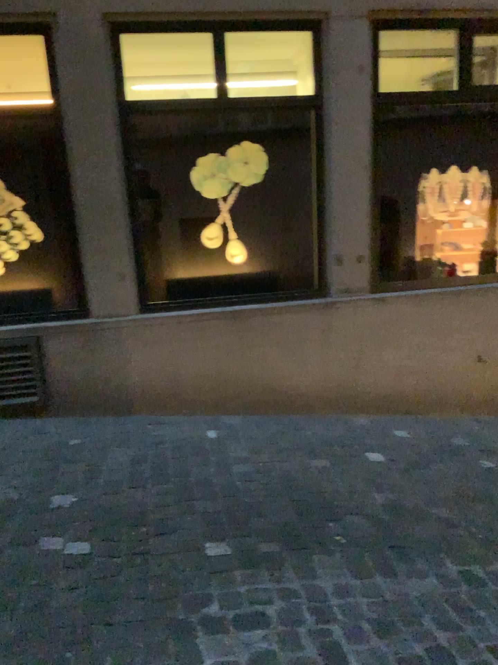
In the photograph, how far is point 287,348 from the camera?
355cm

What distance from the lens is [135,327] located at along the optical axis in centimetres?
336

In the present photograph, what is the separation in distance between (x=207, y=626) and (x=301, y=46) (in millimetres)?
3357

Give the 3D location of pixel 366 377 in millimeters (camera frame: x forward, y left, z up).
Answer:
(3684, -792, -345)

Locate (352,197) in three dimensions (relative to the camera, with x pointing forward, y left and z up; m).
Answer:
(3.44, -0.66, 0.80)

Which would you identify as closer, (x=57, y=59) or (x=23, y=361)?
(x=57, y=59)

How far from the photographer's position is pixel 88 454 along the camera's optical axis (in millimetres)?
2900

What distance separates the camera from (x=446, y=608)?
1.99 meters

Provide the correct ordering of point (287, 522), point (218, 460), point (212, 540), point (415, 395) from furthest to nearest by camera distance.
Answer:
point (415, 395)
point (218, 460)
point (287, 522)
point (212, 540)

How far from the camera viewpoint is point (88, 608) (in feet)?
6.13

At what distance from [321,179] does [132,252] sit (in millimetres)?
1251

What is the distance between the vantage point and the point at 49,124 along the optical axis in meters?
3.07

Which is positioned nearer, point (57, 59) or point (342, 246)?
point (57, 59)

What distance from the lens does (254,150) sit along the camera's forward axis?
139 inches

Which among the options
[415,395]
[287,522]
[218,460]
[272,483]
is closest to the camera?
[287,522]

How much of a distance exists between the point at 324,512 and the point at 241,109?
226 centimetres

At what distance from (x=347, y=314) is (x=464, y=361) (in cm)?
93

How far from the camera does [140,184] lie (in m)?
3.25

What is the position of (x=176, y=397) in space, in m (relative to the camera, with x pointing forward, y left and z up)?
(3.50, 0.46, -0.46)

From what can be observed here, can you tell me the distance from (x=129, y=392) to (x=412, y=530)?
185 centimetres

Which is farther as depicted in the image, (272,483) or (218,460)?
(218,460)

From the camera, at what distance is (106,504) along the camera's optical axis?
2467mm

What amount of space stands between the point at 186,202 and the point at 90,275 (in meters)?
0.73
